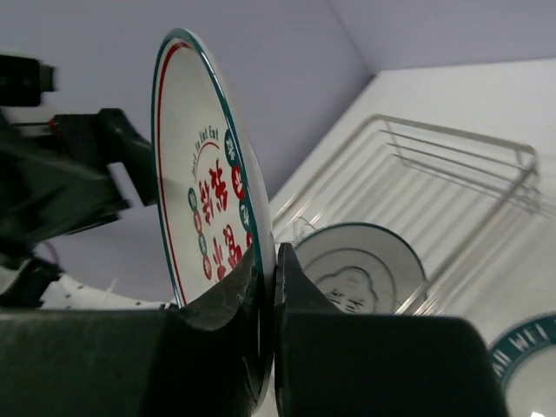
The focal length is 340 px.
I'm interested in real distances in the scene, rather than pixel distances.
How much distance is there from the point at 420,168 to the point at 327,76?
427 mm

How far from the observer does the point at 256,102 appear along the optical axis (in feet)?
2.751

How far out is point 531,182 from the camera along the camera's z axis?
1.496 feet

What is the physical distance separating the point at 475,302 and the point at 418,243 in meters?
0.124

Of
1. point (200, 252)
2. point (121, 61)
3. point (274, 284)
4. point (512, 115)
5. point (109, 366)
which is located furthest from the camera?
point (121, 61)

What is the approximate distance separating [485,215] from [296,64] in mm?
593

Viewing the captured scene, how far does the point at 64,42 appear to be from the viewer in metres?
0.645

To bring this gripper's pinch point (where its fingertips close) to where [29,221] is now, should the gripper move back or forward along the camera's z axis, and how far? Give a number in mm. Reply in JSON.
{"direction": "forward", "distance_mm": 89}

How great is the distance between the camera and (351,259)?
406 millimetres

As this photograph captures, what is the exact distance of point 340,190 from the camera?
0.716 metres

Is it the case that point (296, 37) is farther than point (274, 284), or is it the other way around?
point (296, 37)

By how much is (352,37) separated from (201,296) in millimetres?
946

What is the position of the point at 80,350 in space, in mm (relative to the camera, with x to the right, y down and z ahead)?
(-19, 13, 31)

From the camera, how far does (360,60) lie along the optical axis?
934 mm

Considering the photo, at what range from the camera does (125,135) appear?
30.9 centimetres

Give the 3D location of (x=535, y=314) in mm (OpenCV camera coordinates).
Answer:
(269, 116, 363)

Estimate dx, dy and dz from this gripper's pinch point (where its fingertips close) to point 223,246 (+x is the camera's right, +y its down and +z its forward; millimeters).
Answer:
(-31, 5, 55)

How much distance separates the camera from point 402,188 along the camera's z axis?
1.983 feet

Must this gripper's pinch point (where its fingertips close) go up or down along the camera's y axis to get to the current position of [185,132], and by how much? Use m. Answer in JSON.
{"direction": "up", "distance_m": 0.067}

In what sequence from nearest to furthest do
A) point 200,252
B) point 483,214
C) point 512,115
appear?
point 200,252, point 483,214, point 512,115

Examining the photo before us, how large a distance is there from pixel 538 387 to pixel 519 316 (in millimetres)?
72

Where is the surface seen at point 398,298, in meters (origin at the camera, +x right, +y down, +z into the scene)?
(0.138, 0.113, 0.417)

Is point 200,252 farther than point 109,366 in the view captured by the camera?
Yes

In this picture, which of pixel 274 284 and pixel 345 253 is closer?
pixel 274 284

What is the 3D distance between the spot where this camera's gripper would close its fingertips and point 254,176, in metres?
0.045

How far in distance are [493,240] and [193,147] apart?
40.8 centimetres

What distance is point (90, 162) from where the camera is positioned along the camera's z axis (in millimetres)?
296
